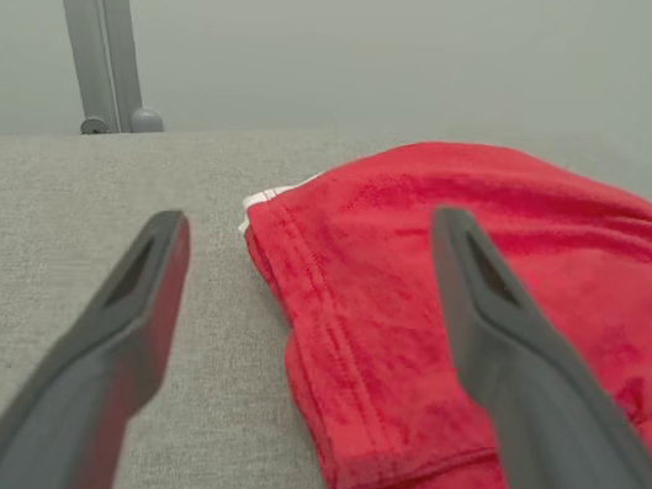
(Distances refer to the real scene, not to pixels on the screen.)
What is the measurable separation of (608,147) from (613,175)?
0.195 feet

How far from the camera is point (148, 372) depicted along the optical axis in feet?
0.28

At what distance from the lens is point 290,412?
0.24 meters

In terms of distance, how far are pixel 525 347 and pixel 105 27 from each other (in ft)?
2.39

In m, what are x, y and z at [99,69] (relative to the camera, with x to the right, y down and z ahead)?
(-0.280, -0.215, 0.713)

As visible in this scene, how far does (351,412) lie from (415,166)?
0.344 ft

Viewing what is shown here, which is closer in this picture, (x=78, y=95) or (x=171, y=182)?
(x=171, y=182)

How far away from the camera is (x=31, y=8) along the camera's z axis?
25.77 inches

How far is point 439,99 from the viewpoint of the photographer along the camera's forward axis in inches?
31.83

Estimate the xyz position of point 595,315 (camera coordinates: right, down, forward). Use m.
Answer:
(0.087, 0.023, 0.206)

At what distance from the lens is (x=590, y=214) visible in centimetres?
25.0

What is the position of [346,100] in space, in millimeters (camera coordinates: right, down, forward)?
(27, -191, 793)

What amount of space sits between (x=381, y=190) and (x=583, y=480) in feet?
0.63

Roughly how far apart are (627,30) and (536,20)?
127mm

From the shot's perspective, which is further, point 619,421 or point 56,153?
point 56,153

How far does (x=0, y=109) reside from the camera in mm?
719

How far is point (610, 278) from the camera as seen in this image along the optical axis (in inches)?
8.57

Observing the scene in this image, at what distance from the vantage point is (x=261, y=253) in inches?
10.69

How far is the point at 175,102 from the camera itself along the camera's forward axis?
763mm

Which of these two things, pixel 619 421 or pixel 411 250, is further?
pixel 411 250

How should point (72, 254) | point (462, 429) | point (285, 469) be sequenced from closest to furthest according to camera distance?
point (462, 429)
point (285, 469)
point (72, 254)

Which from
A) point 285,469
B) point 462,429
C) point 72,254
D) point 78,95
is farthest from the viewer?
point 78,95
